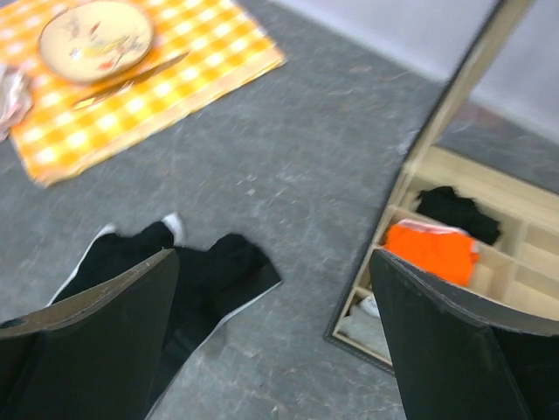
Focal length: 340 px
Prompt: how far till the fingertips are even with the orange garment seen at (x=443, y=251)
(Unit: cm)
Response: The orange garment seen at (x=443, y=251): 14.0 centimeters.

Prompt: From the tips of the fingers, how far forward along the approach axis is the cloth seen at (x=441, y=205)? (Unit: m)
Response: It's 0.203 meters.

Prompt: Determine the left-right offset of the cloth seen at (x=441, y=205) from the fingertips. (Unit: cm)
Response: 21.1 centimeters to the right, roughly.

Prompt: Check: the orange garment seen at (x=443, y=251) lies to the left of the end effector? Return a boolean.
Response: False

